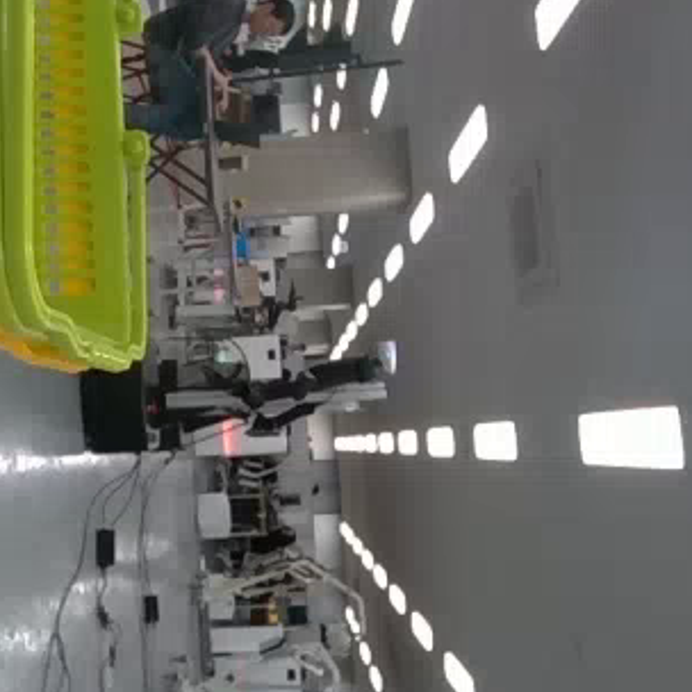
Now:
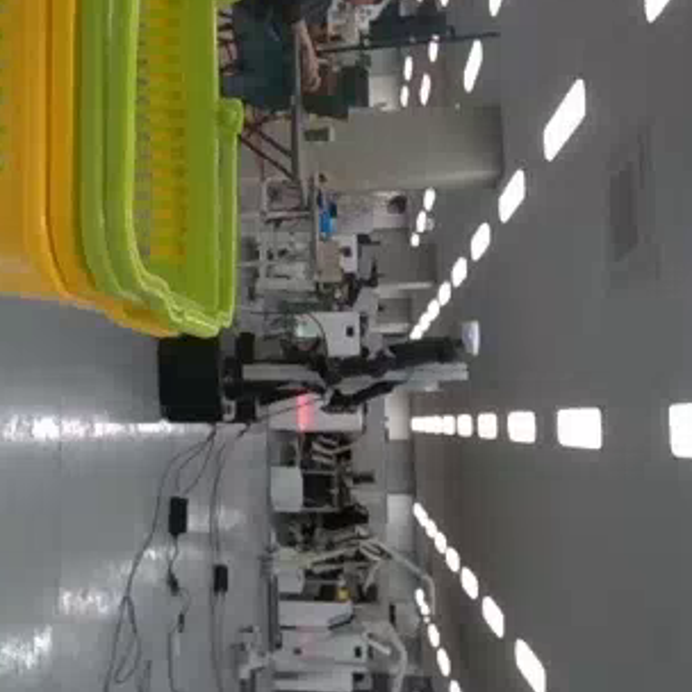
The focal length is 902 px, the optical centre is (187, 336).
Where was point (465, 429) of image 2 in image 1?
[386, 446]
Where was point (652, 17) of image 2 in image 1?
[544, 45]
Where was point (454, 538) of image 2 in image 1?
[380, 555]
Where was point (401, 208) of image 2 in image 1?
[316, 231]
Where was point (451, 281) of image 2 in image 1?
[368, 301]
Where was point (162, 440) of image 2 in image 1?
[87, 472]
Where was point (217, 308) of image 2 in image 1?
[128, 341]
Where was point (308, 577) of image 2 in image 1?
[238, 602]
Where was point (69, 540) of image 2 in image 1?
out of view
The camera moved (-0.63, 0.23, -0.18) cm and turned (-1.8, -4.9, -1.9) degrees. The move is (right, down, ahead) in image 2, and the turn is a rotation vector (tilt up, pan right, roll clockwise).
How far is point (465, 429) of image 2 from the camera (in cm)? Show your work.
Match in image 1: (386, 446)
Lens distortion: small
Corrected for the turn = (386, 446) rotated by (1.8, 4.9, 1.9) degrees = (464, 427)
Parallax in y = 427 − 429 = -2 px, too small to triangulate
Depth by eye ≈ 815.3 cm
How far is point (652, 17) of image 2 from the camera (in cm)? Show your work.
Match in image 1: (544, 45)
Lens distortion: small
Corrected for the turn = (544, 45) rotated by (1.8, 4.9, 1.9) degrees = (652, 15)
Parallax in y = 15 − 17 = -2 px, too small to triangulate
Depth by eye ≈ 479.9 cm
